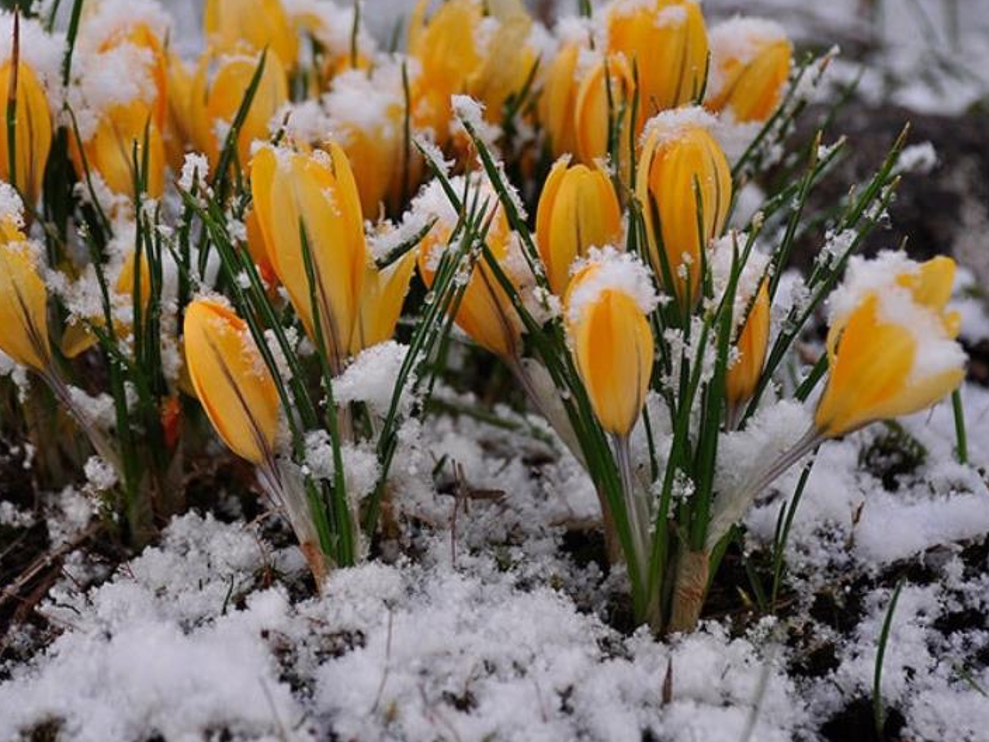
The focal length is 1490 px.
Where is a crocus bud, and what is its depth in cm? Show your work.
Pixel: (315, 238)
Edges: (291, 149), (344, 359)
Size in pixels = sqrt((344 - 291)**2 + (359 - 149)**2) = 217 px
Real size ~ 3.5 cm
Depth = focal length * real size / size in pixels = 1490 * 3.5 / 217 = 24.0 cm
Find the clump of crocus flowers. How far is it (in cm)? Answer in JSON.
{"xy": [391, 242], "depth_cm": 25.5}
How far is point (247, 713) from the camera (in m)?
0.246
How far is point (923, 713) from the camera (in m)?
0.258
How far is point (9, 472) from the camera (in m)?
0.317
